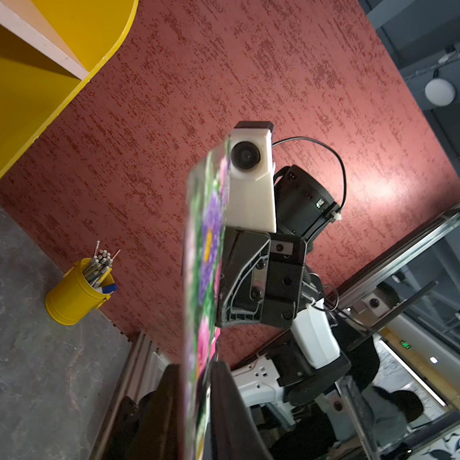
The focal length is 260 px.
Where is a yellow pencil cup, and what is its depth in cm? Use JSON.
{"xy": [73, 298], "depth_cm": 54.8}
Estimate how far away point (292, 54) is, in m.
0.611
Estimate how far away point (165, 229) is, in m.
0.712
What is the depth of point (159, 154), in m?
0.668
